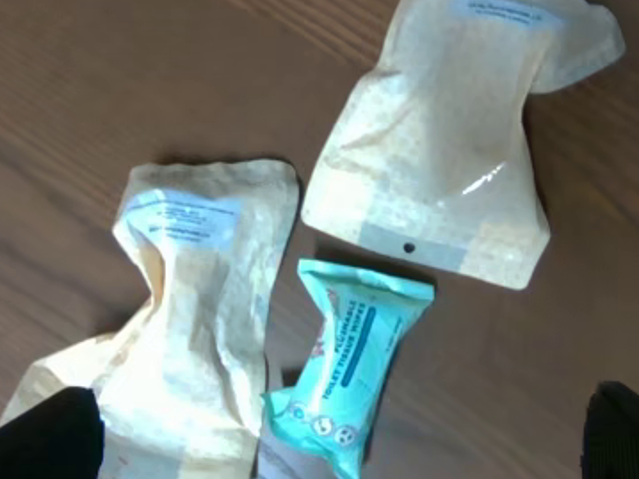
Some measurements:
Q: Can you estimate how far the spot at pixel column 456, row 307 is from the spot at pixel column 540, row 219 in mm?
A: 79 mm
Q: Find which of the spot at pixel column 116, row 86 and the spot at pixel column 45, row 435 lies farther from the camera.
A: the spot at pixel column 116, row 86
Q: For this image, determine the depth of the spot at pixel column 540, row 219. (in mm)
A: 353 mm
Q: does the spot at pixel column 577, row 8 sit further than 860 mm away from the lens
Reply YES or NO.
A: NO
Q: please estimate depth for the spot at pixel column 235, row 15
(in mm)
A: 420 mm
